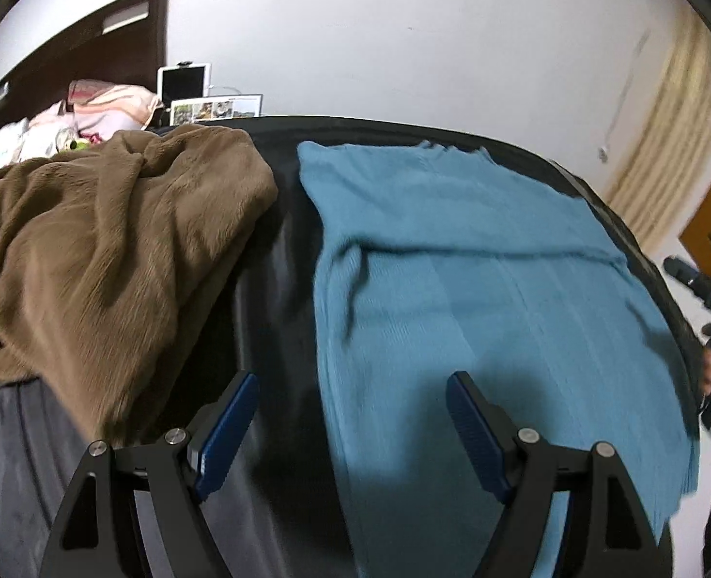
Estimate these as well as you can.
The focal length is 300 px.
Prompt: Which one is more distant from the lens: the spot at pixel column 315, row 181 or the spot at pixel column 335, row 289? Format: JSON
Response: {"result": "spot at pixel column 315, row 181"}

Prompt: Depth ordering question: the black sheet at pixel column 280, row 276 in front of the spot at pixel column 214, row 251 relative to the camera? Format: JSON
Response: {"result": false}

Prompt: Find a tablet. Give the pixel, then the depth in meters. Format: JSON
Response: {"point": [183, 82], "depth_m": 0.654}

Prompt: What's the as-the-crow-flies distance from the spot at pixel column 179, row 111 to the spot at pixel column 404, row 112 in meters? Format: JSON
Response: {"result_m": 0.735}

Prompt: Where along the depth axis is the brown fleece garment at pixel column 101, row 247, counting from the camera in meters? Format: JSON
Response: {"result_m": 0.111}

